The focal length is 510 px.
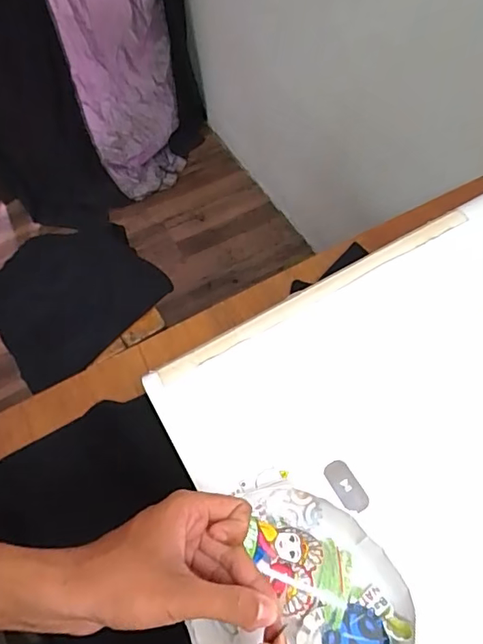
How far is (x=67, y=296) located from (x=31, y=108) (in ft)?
2.855

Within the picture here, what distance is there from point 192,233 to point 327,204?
2.198ft

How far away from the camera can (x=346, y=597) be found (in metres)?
0.408

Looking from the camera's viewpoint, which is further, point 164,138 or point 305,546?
point 164,138

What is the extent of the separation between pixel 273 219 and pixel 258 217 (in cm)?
5.6

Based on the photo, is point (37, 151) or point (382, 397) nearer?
point (382, 397)

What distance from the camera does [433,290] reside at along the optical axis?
1.939 feet

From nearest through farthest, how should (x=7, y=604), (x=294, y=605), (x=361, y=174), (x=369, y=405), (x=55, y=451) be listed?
(x=7, y=604)
(x=294, y=605)
(x=369, y=405)
(x=55, y=451)
(x=361, y=174)

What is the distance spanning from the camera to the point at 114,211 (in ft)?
6.320

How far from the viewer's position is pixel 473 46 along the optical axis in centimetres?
154.2

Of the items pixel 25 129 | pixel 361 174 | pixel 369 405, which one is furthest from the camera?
pixel 361 174

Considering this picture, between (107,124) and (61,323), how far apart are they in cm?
115.1

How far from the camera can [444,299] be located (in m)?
0.592

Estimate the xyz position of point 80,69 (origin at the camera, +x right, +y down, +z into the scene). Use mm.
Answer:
(-544, -852, 1712)

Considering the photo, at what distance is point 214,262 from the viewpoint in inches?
71.11

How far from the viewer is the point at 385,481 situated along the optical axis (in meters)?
0.530

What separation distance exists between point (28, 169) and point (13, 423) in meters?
1.428

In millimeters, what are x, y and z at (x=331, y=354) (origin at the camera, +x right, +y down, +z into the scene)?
(100, 36, 567)

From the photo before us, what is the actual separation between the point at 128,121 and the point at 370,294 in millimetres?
1688

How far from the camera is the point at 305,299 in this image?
57.1cm

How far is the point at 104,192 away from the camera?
191.7 cm

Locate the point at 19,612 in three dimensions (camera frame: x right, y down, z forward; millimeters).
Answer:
(-128, 168, 293)
